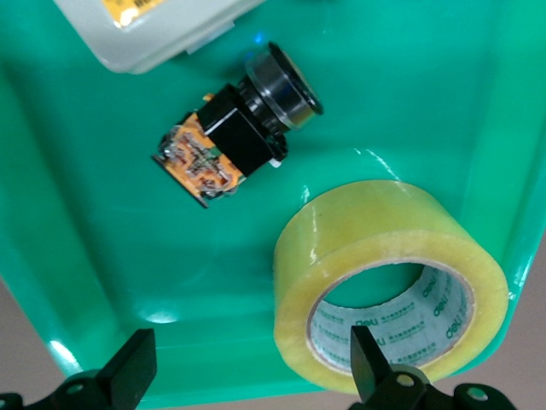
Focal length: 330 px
**Question:** Relative to the gripper, is the tape at (363,226) positioned on the left or the right in this image?
**Answer:** Right.

**Question:** Horizontally in the image, which side of the gripper is the green tray at (431,85) on?
**Answer:** Right.

**Question:** The green tray at (431,85) stays where it is. Does the tape at (363,226) need to move up or down in the image to get there?
**Answer:** Up.

